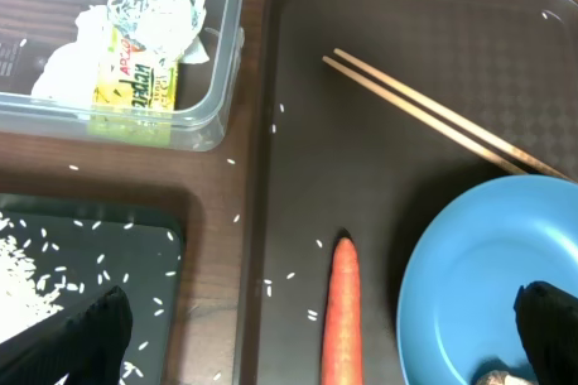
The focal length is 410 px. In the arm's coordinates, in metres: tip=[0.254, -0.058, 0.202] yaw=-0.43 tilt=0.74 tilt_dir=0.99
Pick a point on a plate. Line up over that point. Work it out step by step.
Plate: pixel (528, 230)
Going straight down, the gripper lands at: (283, 284)
Error right in the image: about 0.185 m
Error up in the image: about 0.041 m
Image right, in the arm's axes = (cos(yaw), sin(yaw)) = (cos(-0.43), sin(-0.43)) = (0.909, -0.417)
Image up, in the arm's axes = (-sin(yaw), cos(yaw)) = (0.417, 0.909)
Move = error right * image right + error up * image up = 0.185 * (0.909, -0.417) + 0.041 * (0.417, 0.909) = (0.185, -0.040) m
New position = tip + move = (0.254, -0.058) + (0.185, -0.040) = (0.439, -0.098) m
Distance to move = sqrt(0.185^2 + (-0.040)^2) = 0.189 m
Lined up already (within 0.02 m)? 0.189 >= 0.02, so no
